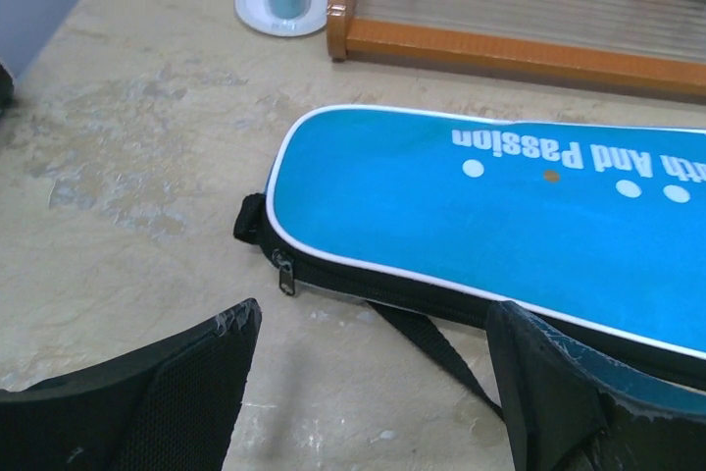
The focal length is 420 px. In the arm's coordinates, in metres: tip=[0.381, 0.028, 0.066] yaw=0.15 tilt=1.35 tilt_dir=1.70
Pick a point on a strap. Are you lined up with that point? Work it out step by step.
Strap: at (414, 324)
Spot straight below the gripper: (379, 350)
Error right in the picture: about 0.016 m
Error up in the picture: about 0.013 m
Picture right, in the arm's axes = (cos(yaw), sin(yaw)) = (cos(0.15), sin(0.15)) = (0.989, 0.149)
Picture up, in the arm's axes = (-sin(yaw), cos(yaw)) = (-0.149, 0.989)
Move = error right * picture right + error up * picture up = 0.016 * (0.989, 0.149) + 0.013 * (-0.149, 0.989) = (0.014, 0.015) m
Goal = tip + move = (0.381, 0.028) + (0.014, 0.015) = (0.395, 0.043) m
Length of the move = sqrt(0.014^2 + 0.015^2) = 0.021 m
Lined up (within 0.02 m)? 0.021 >= 0.02, so no
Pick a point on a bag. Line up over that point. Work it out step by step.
Bag: at (433, 213)
Spot straight below the gripper: (379, 350)
Error right in the picture: about 0.023 m
Error up in the picture: about 0.055 m
Picture right, in the arm's axes = (cos(yaw), sin(yaw)) = (cos(0.15), sin(0.15)) = (0.989, 0.149)
Picture up, in the arm's axes = (-sin(yaw), cos(yaw)) = (-0.149, 0.989)
Move = error right * picture right + error up * picture up = 0.023 * (0.989, 0.149) + 0.055 * (-0.149, 0.989) = (0.015, 0.058) m
Goal = tip + move = (0.381, 0.028) + (0.015, 0.058) = (0.396, 0.086) m
Length of the move = sqrt(0.015^2 + 0.058^2) = 0.060 m
Lined up before moving (within 0.02 m)? 0.060 >= 0.02, so no
